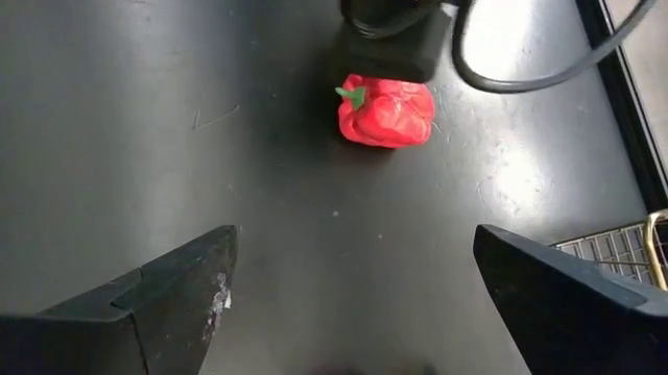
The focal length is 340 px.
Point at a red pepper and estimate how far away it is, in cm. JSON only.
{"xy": [386, 109], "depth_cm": 25.1}
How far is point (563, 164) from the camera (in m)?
0.395
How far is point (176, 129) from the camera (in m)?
0.254
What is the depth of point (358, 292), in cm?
27.8
